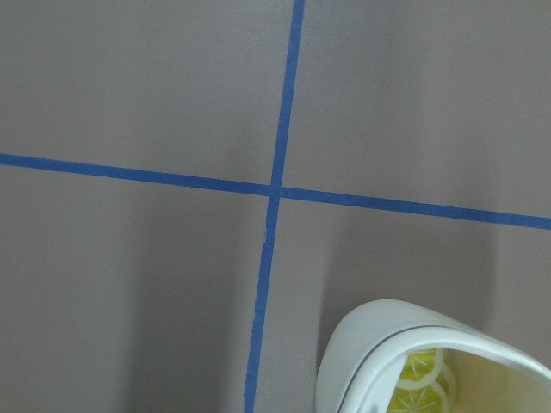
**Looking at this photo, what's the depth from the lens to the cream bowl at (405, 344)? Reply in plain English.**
Roughly 21.4 cm from the viewpoint.

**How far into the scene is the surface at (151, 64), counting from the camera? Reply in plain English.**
I'd say 36.4 cm.

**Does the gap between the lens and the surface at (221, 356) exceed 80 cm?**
No.

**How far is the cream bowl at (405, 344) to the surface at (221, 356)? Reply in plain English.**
roughly 18.7 cm

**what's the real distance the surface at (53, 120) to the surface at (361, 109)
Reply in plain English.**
I'd say 28.0 cm.

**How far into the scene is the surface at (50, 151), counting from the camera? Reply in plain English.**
The camera is 36.2 cm from the surface at (50, 151).

